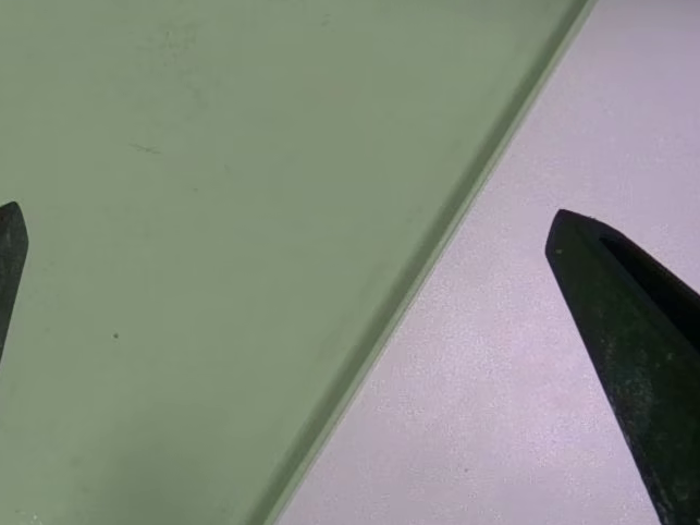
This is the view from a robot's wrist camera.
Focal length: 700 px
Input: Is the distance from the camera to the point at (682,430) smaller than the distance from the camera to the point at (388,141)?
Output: Yes
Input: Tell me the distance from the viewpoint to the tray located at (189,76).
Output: 29.8 cm
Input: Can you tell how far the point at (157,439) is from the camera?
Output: 25.2 cm
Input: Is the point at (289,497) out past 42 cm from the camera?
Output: No
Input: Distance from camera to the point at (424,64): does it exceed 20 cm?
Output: Yes
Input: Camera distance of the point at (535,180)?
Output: 31.3 cm
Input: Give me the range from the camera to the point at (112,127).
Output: 28.5 cm
